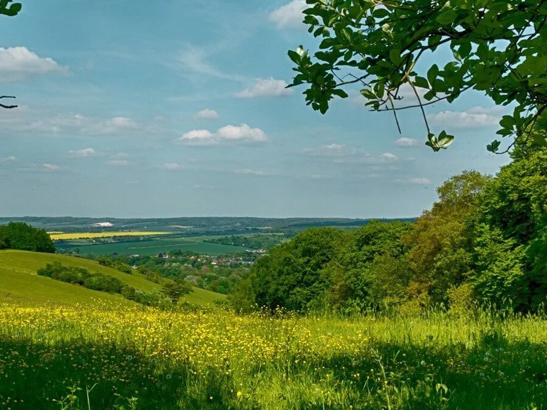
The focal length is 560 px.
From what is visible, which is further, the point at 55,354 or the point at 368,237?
the point at 368,237

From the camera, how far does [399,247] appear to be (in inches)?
2063

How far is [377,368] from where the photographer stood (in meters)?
8.37

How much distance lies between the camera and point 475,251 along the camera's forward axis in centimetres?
3686

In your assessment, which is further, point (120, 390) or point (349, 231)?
point (349, 231)

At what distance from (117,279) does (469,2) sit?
60608mm

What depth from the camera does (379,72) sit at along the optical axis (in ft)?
15.6

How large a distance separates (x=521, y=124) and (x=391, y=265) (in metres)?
43.6

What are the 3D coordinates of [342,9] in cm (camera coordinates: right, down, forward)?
(50, -153, 452)

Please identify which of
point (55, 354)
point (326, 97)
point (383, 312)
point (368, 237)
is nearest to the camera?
point (326, 97)

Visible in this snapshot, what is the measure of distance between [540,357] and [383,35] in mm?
6888

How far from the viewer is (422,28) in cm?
451

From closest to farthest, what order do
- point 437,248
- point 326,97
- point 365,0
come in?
point 365,0 < point 326,97 < point 437,248

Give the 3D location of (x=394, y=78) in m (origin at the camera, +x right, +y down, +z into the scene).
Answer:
(0.86, -0.95, 4.45)

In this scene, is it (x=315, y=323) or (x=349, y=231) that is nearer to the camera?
(x=315, y=323)

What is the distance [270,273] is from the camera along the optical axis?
6355 cm

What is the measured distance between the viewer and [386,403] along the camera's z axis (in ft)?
21.3

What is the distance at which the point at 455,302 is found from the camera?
35713 millimetres

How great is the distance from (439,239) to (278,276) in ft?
76.7

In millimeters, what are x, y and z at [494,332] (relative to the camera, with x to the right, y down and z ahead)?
(3985, 2382, 11634)

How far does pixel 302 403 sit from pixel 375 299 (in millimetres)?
42004

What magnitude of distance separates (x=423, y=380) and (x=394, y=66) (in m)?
4.58

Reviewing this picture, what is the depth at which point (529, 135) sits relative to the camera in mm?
5650
